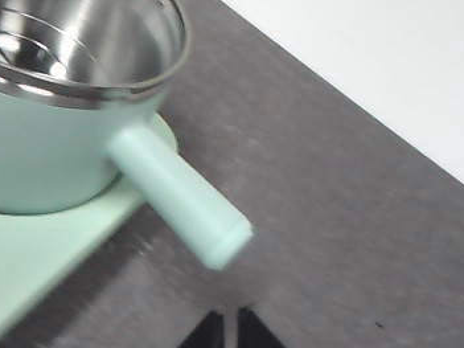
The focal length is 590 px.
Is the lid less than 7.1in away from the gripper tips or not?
no
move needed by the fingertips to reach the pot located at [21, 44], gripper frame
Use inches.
left: 4.8; up: 0.9; forward: 10.0
